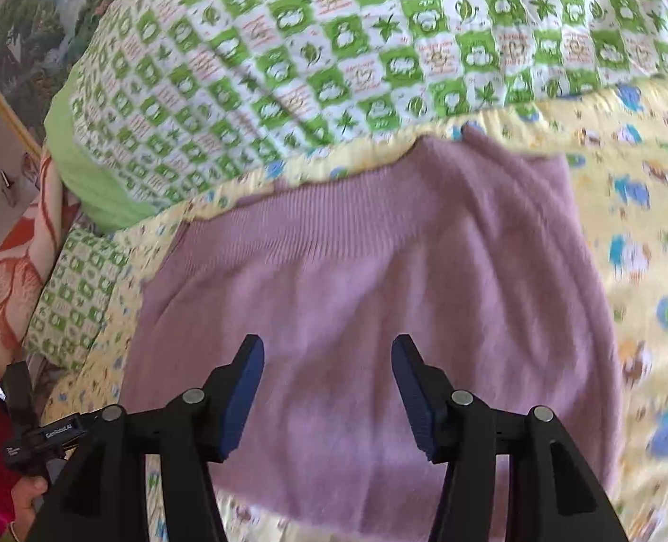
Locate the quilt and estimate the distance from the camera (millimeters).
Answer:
[330,48], 231 millimeters

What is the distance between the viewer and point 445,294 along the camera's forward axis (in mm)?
175

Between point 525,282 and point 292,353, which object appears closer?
point 525,282

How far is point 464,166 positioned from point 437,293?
0.305 feet

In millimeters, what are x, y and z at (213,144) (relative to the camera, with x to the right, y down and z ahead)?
(-176, -185, 371)

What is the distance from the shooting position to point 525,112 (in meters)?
0.211

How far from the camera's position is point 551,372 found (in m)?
0.111

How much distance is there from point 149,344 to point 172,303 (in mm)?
59

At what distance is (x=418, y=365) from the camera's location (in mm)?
93

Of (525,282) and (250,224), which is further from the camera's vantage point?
(250,224)

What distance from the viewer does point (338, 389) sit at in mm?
188

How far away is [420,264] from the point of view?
19.3cm

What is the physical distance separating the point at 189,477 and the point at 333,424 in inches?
5.61

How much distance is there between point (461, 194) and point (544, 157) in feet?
0.245

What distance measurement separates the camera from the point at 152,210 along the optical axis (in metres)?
0.523

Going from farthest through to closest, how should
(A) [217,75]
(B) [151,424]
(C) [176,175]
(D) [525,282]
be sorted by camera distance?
(C) [176,175] → (A) [217,75] → (D) [525,282] → (B) [151,424]

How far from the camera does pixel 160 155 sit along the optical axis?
1.269ft

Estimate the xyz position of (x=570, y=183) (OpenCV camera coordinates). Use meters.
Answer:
(0.162, -0.058, 0.142)

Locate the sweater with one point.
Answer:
(377, 294)
